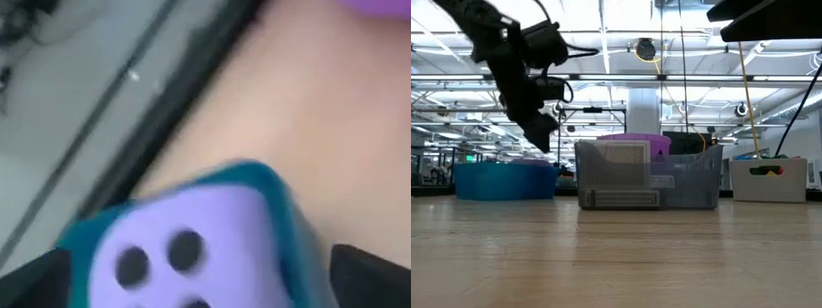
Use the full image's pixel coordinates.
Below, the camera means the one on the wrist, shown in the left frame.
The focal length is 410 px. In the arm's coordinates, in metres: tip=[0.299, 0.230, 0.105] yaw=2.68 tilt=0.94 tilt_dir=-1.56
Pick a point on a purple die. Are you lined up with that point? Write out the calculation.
Purple die: pixel (195, 298)
Where the gripper would land if lowered vertically: (237, 279)
Error right in the image ≈ -0.016 m
Error up in the image ≈ -0.004 m
Image right, in the arm's axes = (cos(yaw), sin(yaw)) = (cos(2.68), sin(2.68)) = (-0.895, 0.445)
Image up, in the arm's axes = (-sin(yaw), cos(yaw)) = (-0.445, -0.895)
Move = error right * image right + error up * image up = -0.016 * (-0.895, 0.445) + (-0.004) * (-0.445, -0.895) = (0.016, -0.004) m
New position = tip + move = (0.299, 0.230) + (0.016, -0.004) = (0.315, 0.226) m
Length of the move = sqrt(0.016^2 + (-0.004)^2) = 0.016 m
Lined up (within 0.02 m)? 0.016 < 0.02, so yes
